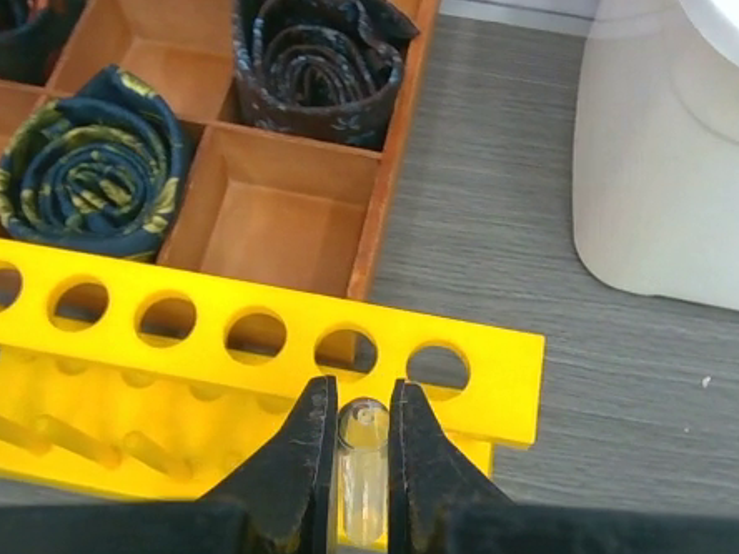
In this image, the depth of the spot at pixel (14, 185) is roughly 29 cm.
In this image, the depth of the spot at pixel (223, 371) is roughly 22 cm.
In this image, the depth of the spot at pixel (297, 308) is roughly 23 cm.
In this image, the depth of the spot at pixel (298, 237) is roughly 34 cm.
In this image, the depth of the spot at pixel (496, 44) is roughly 40 cm.
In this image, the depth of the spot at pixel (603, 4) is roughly 37 cm.
